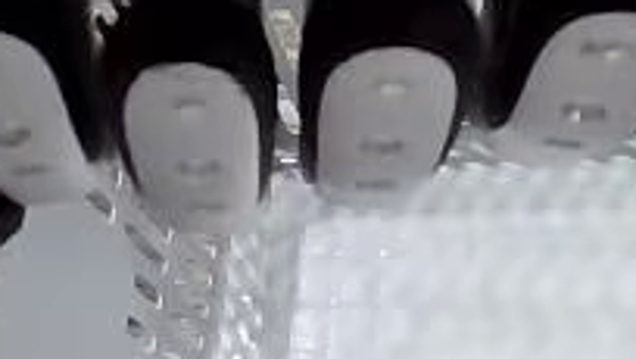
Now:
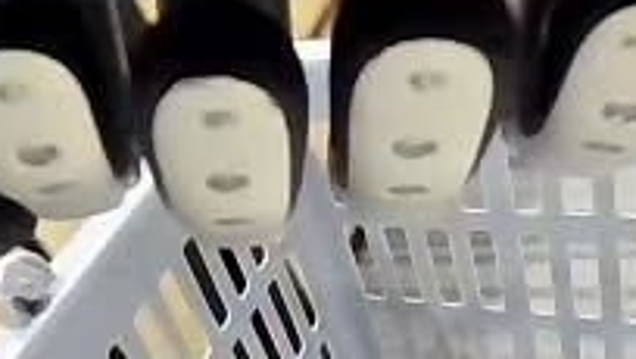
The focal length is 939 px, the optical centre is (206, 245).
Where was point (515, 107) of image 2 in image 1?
on the gripper
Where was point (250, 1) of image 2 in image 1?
on the gripper
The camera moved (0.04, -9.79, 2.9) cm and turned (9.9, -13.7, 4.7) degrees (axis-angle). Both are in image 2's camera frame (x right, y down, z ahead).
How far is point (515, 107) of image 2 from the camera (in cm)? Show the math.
Match in image 1: it moves with the camera, so can't triangulate
Depth ≈ 9.2 cm
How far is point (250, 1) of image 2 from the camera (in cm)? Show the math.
Match in image 1: it moves with the camera, so can't triangulate
Depth ≈ 8.4 cm
